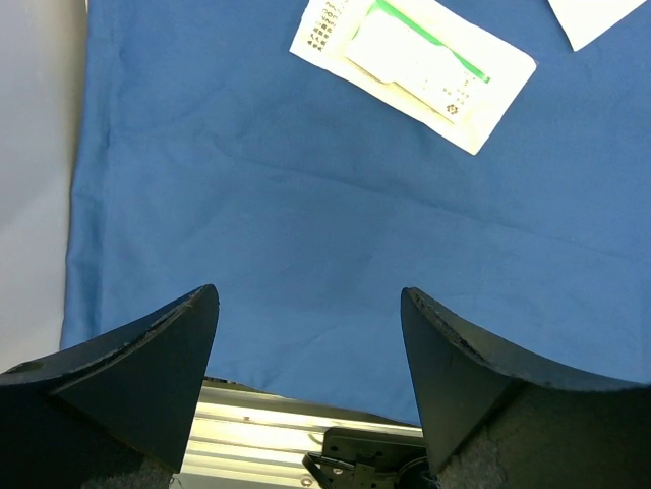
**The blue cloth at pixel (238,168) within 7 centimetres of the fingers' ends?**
no

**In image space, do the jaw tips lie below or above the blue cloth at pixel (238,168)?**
below

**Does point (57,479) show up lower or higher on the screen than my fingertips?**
lower

